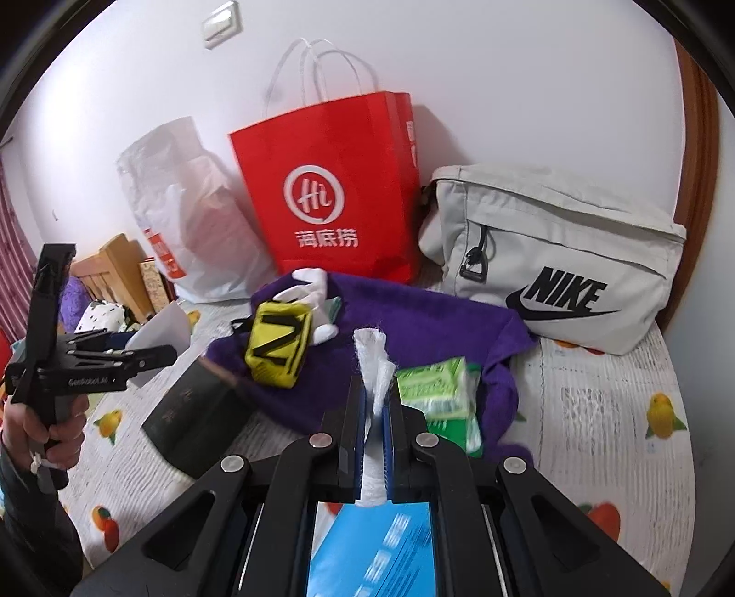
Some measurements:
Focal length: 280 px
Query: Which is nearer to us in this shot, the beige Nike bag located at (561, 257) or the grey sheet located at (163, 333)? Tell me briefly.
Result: The grey sheet is closer to the camera.
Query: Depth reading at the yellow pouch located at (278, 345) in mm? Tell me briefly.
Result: It's about 320mm away.
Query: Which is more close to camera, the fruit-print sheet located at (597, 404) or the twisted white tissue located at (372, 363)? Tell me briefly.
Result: The twisted white tissue is in front.
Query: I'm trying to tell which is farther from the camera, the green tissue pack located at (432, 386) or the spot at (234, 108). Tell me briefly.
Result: The spot at (234, 108).
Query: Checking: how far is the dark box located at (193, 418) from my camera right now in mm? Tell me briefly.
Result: I'd say 220mm.
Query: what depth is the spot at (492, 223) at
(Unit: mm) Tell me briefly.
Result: 267mm.
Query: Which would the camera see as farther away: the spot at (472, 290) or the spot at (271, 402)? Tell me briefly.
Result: The spot at (472, 290) is the more distant one.
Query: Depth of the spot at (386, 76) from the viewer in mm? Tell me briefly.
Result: About 299mm from the camera.
